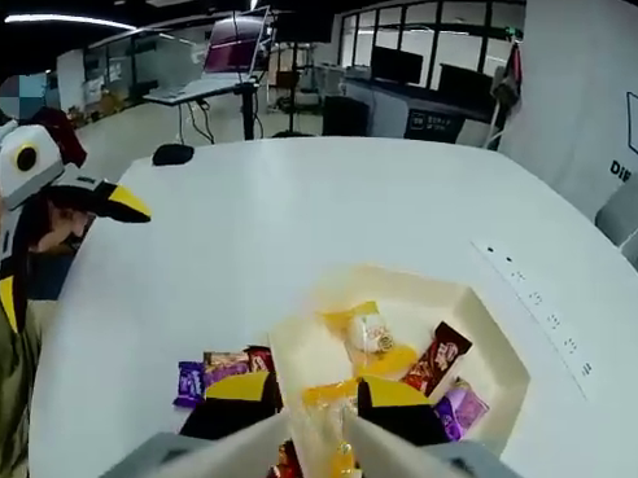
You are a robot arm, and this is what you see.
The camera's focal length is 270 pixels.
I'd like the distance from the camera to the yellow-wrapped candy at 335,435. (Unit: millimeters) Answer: The camera is 143 millimeters from the yellow-wrapped candy at 335,435.
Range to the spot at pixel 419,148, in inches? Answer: Estimated at 26.8 inches.
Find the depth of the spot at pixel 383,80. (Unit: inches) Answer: The depth is 95.6 inches.
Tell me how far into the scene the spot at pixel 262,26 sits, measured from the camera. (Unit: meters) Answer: About 0.583 meters.
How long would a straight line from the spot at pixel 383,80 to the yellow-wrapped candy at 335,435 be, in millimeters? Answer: Close to 2959 millimeters.
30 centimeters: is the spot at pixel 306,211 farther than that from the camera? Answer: Yes.
